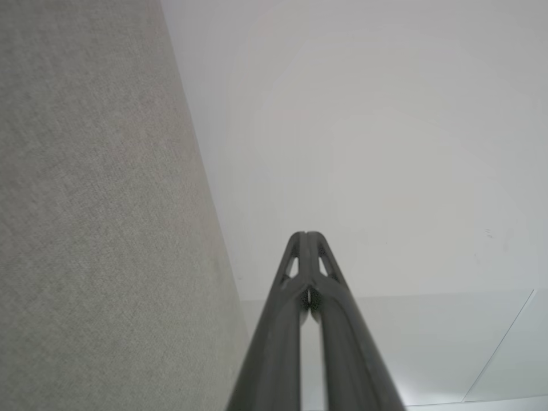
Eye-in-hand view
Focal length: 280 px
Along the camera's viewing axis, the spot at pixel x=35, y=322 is 16 centimeters out.
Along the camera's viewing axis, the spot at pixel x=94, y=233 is 20 centimeters out.
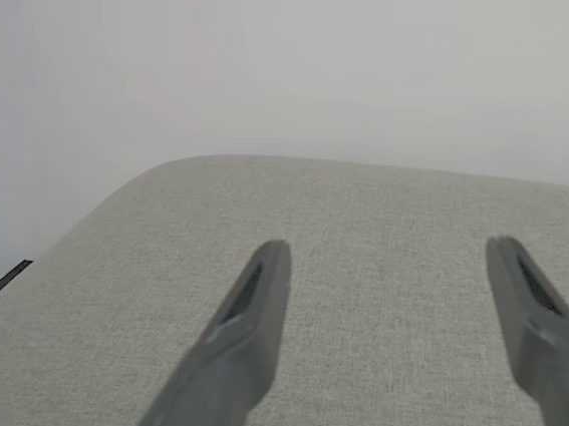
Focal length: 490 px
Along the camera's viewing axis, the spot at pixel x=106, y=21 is 64 centimeters out.
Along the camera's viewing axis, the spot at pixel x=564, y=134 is 57 centimeters out.
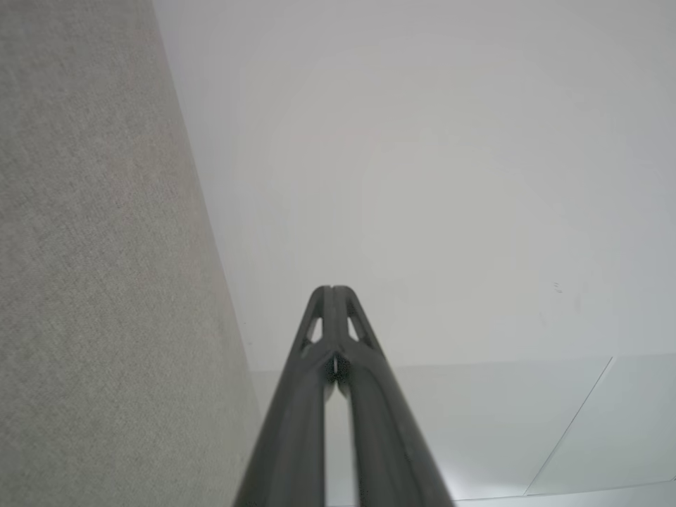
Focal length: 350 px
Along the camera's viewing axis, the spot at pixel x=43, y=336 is 16 centimeters out.
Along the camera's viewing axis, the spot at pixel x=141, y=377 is 24 centimeters out.
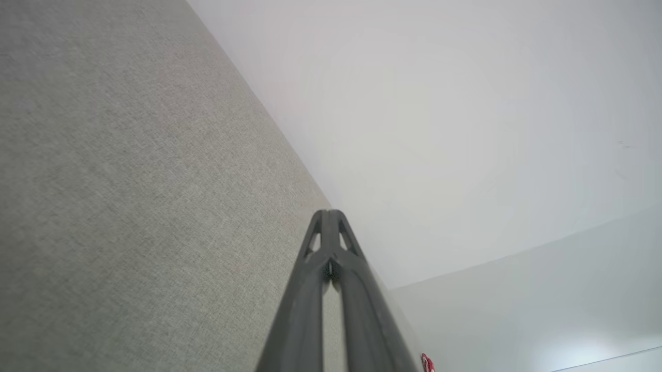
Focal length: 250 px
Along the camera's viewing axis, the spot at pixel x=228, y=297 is 19 centimeters out.
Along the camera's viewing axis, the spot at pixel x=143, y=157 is 18 centimeters out.
